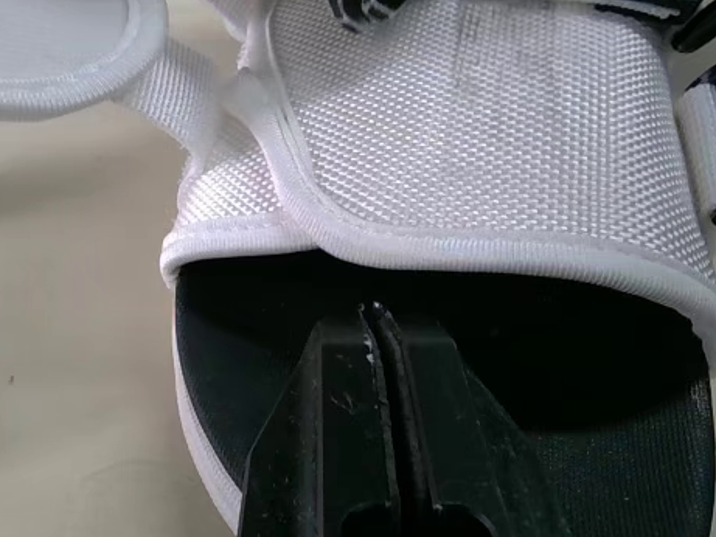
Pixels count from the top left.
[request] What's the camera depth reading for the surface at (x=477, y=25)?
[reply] about 116 mm
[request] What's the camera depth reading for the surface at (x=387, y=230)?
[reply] about 93 mm
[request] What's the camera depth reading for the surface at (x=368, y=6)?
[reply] about 113 mm
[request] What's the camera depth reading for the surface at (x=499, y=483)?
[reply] about 60 mm
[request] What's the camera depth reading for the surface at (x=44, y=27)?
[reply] about 103 mm
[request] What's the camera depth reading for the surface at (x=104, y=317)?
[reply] about 146 mm
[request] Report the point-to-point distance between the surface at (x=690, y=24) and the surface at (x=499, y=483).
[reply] about 126 mm
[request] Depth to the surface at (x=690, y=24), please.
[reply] about 141 mm
